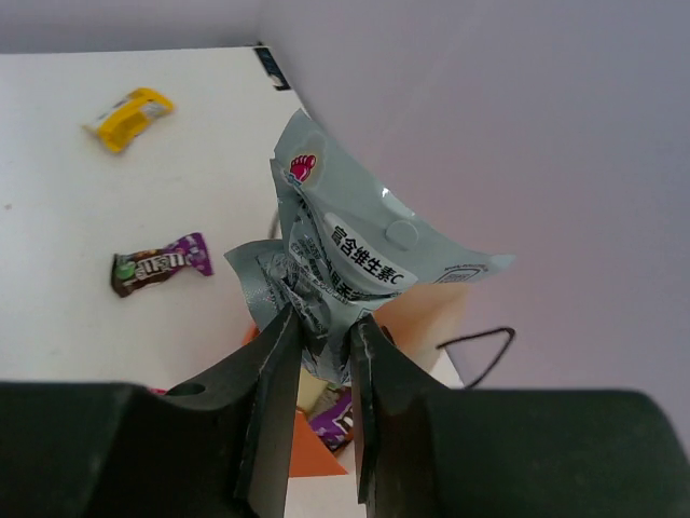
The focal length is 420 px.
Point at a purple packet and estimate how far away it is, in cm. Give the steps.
Pixel: (137, 270)
Opposite edges: (111, 276), (207, 252)
Apparent size = √((207 - 111)² + (276 - 252)²) = 99 px
Real size ≈ 12.1 cm
Depth = focal length × real size / apparent size = 420 × 12.1 / 99 = 51.3 cm
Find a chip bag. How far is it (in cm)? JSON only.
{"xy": [353, 248], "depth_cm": 11.6}
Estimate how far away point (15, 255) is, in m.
0.51
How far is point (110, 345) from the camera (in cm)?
50.5
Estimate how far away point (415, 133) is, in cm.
63.0
